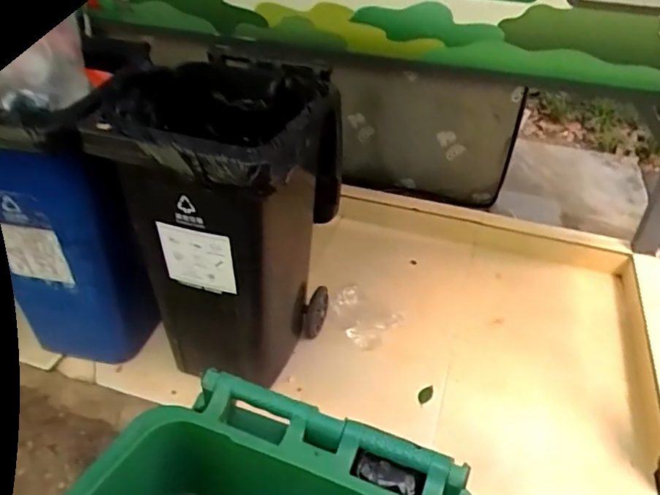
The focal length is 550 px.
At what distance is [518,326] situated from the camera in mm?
2008

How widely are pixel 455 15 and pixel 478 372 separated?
46.91 inches

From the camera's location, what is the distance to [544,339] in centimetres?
197.2

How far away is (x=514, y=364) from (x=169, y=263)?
121.0cm

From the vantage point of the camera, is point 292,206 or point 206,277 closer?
point 206,277

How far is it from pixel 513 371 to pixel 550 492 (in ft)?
1.593

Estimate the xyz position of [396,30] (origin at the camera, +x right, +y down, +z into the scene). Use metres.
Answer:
(0.233, -0.759, 1.927)

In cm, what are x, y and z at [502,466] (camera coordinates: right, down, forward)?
(46.7, 59.4, 149.6)

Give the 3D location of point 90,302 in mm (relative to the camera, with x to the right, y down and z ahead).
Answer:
(-665, 154, 1528)

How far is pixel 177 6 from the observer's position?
2071 mm

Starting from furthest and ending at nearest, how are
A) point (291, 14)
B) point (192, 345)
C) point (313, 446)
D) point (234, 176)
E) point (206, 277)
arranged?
point (291, 14)
point (192, 345)
point (206, 277)
point (234, 176)
point (313, 446)

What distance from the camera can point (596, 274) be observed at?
7.095 feet

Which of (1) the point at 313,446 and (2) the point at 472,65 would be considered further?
(2) the point at 472,65

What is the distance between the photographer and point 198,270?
1.354m

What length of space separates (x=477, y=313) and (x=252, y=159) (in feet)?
4.033

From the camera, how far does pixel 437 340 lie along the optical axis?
176.1 cm

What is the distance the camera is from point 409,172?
2490mm

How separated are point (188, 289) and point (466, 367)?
954 millimetres

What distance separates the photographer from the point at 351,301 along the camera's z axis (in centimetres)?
189.8

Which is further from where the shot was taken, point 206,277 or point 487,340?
point 487,340

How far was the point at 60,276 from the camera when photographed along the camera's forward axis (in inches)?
58.23

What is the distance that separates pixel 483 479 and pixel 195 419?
3.424ft

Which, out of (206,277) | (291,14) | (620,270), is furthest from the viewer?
(620,270)
